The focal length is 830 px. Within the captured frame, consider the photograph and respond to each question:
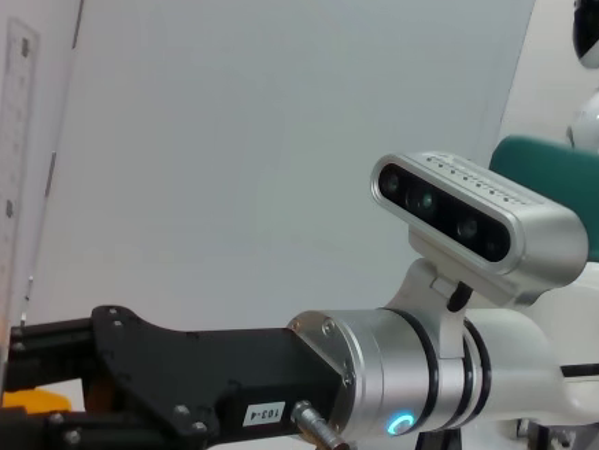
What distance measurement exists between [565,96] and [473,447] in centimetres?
90.3

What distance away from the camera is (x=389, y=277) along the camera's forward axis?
76.4 cm

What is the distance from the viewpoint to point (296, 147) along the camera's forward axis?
2.485ft

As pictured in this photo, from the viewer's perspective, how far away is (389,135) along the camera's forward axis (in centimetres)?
74.2

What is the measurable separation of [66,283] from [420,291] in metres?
0.513

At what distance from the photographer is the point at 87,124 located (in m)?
0.788

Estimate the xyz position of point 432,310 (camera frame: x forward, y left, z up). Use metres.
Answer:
(0.391, -0.062, -0.040)

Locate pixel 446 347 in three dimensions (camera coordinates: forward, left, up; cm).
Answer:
(39.1, -6.8, -5.7)

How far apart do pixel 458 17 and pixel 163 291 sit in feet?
1.220

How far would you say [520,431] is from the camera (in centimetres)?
200.6

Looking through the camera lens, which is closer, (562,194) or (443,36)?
(443,36)

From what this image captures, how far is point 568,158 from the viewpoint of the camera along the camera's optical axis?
5.396 feet

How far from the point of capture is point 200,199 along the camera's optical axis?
2.565ft

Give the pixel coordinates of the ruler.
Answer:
(7, 229)

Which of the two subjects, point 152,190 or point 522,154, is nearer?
point 152,190

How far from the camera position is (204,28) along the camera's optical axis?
2.467ft

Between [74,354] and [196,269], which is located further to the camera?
[196,269]

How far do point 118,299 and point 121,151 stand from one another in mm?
146
